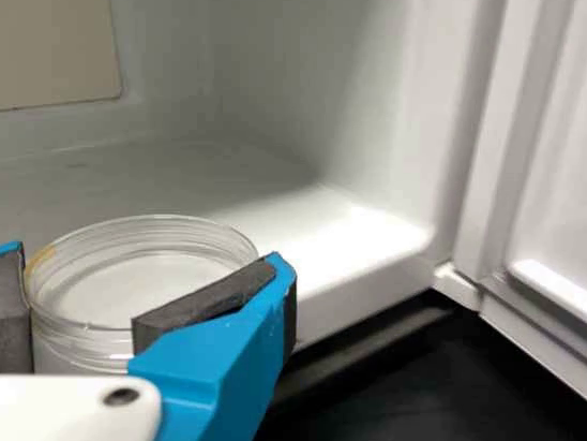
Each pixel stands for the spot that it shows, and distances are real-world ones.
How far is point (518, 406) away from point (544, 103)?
0.523ft

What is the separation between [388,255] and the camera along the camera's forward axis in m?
0.264

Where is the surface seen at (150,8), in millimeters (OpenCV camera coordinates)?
(-122, -180, 408)

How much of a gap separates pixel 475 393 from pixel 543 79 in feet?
0.550

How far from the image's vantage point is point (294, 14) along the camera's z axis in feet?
1.096

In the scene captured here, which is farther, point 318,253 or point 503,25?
point 318,253

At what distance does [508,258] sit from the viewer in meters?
0.236

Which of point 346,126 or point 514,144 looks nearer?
point 514,144

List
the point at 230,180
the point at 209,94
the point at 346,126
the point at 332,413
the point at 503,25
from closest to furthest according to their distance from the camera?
the point at 503,25, the point at 332,413, the point at 346,126, the point at 230,180, the point at 209,94

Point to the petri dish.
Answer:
(145, 258)

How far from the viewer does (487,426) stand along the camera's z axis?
25.2 centimetres

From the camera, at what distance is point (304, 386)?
24.2cm

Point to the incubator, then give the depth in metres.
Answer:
[367, 128], 0.291 metres

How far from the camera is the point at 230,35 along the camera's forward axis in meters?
0.411

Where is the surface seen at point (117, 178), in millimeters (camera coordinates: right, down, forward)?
(-135, -32, 367)

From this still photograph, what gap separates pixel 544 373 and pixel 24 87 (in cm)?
42.6

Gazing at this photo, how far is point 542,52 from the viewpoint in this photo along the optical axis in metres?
0.199

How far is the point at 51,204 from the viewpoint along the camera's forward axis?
32.7cm

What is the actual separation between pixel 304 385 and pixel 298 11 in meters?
0.241
